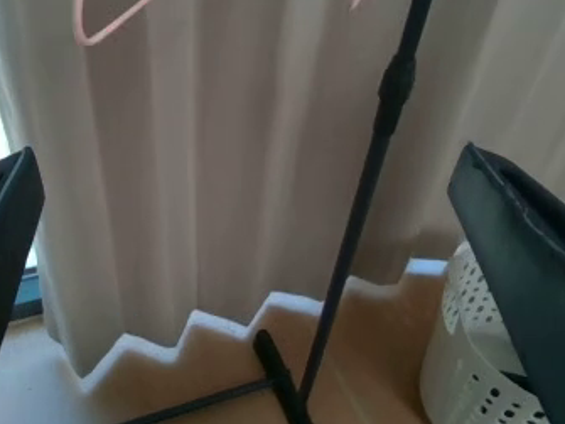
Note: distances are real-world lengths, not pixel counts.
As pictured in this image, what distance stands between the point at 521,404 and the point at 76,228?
0.788 meters

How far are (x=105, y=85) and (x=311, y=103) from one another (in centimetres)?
38.9

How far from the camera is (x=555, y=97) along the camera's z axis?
123.8 cm

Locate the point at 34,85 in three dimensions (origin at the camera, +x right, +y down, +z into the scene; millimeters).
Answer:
(-334, -171, 701)

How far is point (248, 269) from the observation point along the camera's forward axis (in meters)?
1.192

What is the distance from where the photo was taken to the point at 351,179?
3.677 ft

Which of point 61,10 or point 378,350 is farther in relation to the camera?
point 378,350

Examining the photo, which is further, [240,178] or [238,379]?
[238,379]

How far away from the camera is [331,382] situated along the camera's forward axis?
1278mm

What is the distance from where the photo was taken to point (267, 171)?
1.007 m

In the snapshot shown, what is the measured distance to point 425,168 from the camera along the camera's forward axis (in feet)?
3.895

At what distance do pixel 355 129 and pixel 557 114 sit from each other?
20.84 inches

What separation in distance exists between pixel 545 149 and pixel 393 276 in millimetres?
456

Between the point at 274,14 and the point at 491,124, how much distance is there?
23.98 inches

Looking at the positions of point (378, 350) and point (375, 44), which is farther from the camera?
point (378, 350)

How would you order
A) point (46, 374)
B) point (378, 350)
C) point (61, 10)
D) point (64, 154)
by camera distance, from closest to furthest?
point (61, 10) < point (64, 154) < point (46, 374) < point (378, 350)

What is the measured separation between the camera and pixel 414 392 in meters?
1.293

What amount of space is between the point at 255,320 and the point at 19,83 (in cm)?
85.5

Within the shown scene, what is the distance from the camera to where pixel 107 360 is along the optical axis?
1231mm

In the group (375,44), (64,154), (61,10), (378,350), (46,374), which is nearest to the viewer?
(61,10)

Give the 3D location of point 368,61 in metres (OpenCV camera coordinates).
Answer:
(0.141, -0.254, 0.946)

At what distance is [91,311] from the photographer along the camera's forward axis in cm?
106.1

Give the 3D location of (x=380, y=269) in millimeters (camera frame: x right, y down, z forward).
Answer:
(234, 139, 1414)
